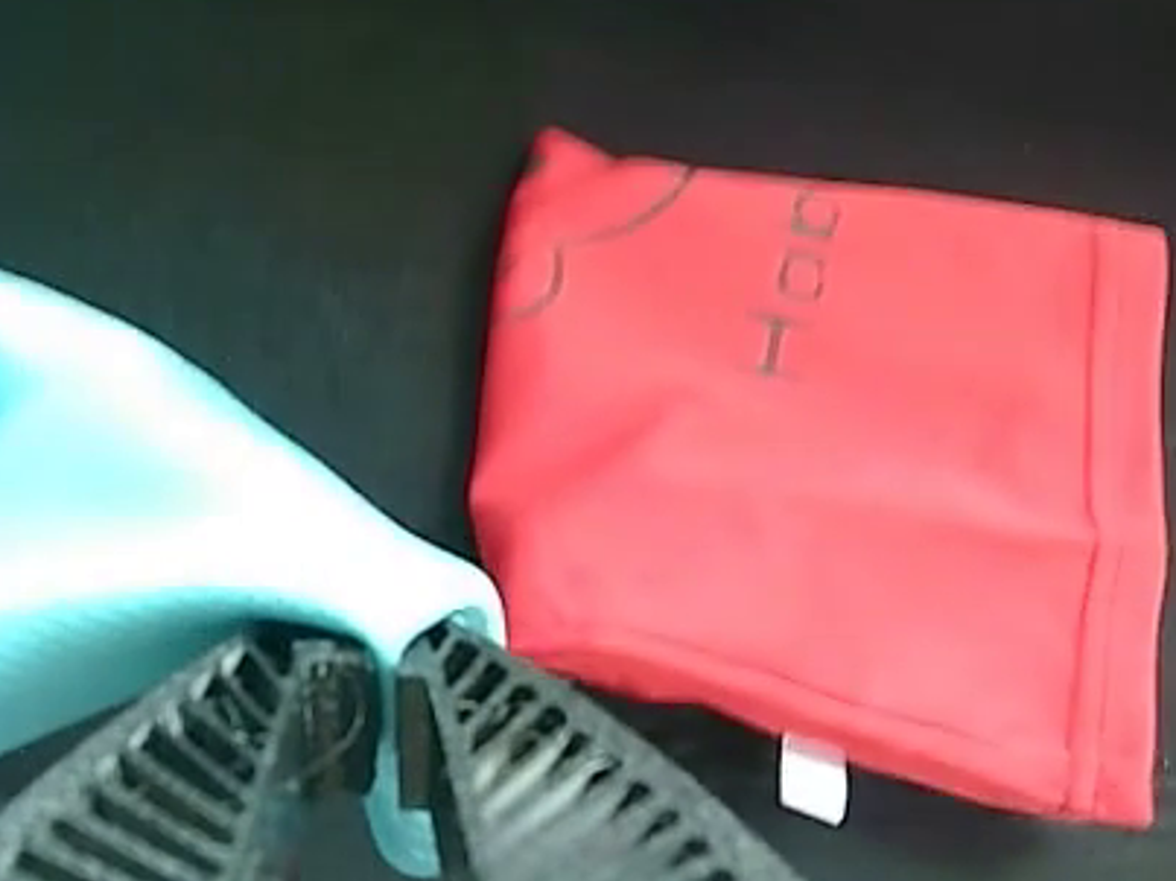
[INFO] the red shirt breadth: 6.1 in
